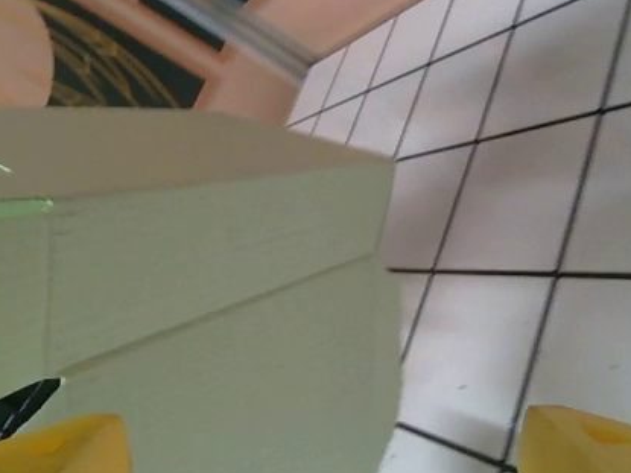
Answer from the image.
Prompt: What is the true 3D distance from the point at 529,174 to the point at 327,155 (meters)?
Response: 0.196

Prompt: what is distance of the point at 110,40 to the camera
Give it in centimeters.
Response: 77.6

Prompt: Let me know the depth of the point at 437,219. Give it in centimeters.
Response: 42.5

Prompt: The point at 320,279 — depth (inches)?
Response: 8.2

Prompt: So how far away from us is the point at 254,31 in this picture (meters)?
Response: 0.843

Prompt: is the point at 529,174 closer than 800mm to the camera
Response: Yes

